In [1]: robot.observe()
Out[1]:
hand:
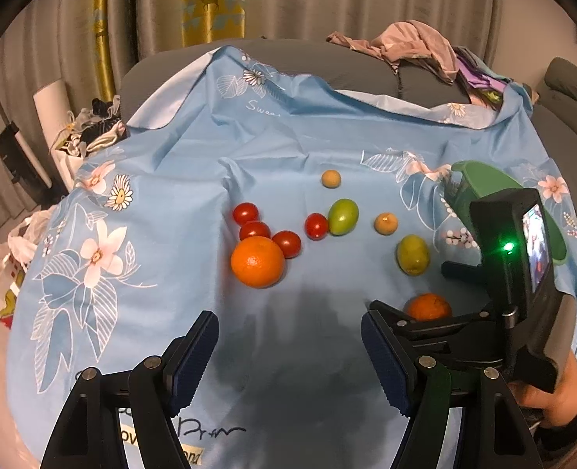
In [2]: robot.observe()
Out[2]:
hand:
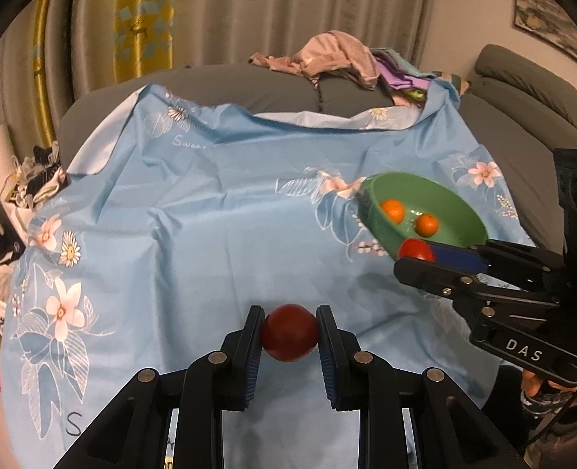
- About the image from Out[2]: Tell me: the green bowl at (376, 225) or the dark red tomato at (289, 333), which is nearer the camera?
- The dark red tomato, by the look of it.
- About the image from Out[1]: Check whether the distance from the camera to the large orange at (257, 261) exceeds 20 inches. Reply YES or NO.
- NO.
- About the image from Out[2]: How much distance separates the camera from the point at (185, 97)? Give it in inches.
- Depth: 19.0 inches.
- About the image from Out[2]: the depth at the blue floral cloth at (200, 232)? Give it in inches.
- About 13.2 inches.
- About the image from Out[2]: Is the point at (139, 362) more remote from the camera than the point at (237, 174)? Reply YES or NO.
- NO.
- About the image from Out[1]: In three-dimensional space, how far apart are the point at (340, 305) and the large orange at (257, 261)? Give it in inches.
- About 3.3 inches apart.
